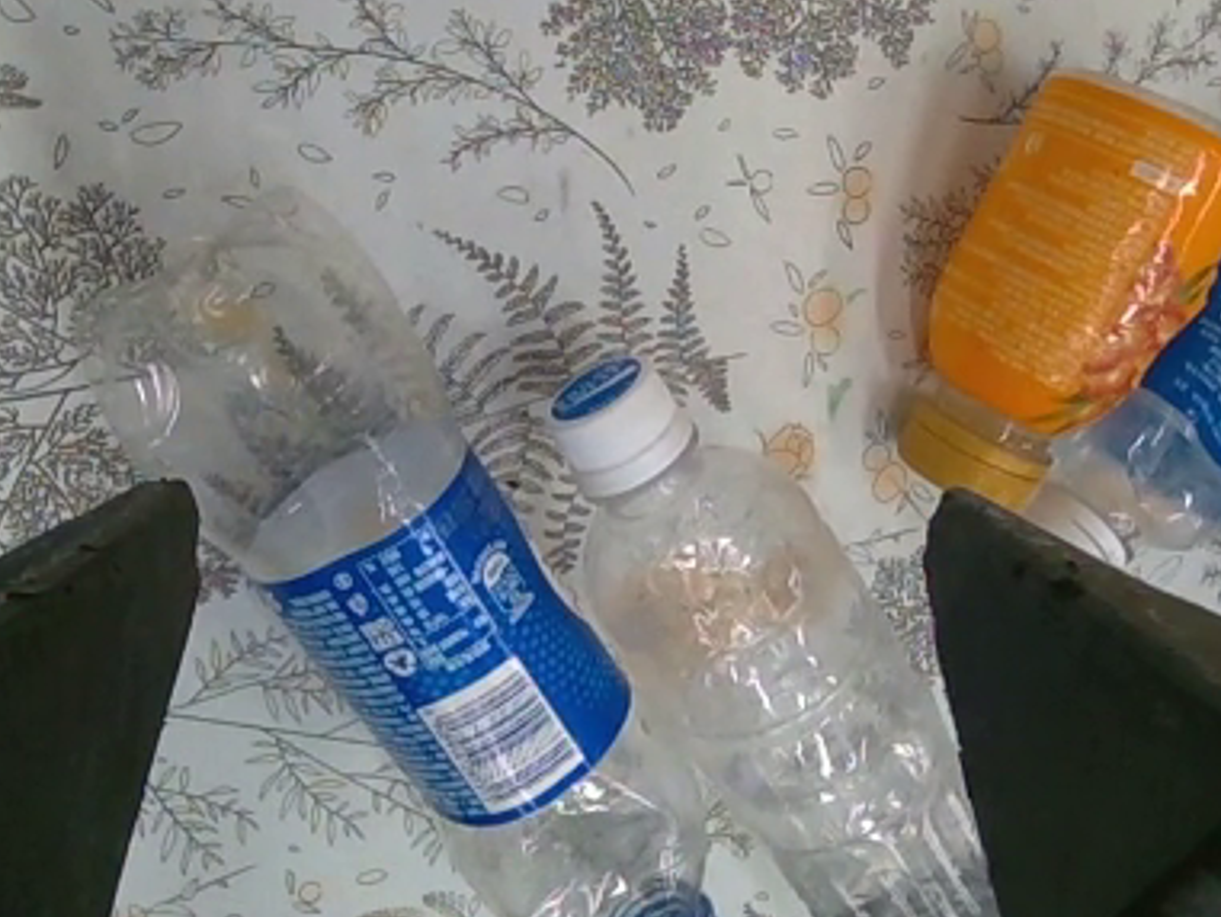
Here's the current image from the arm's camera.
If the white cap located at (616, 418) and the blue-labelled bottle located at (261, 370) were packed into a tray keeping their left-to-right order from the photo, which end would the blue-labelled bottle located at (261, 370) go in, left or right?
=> Left
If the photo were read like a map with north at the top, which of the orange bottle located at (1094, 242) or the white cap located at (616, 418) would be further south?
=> The white cap
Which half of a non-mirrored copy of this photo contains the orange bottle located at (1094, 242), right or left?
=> Right
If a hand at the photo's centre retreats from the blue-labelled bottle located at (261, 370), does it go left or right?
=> Right
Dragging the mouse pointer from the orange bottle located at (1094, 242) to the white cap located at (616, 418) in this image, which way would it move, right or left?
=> Left
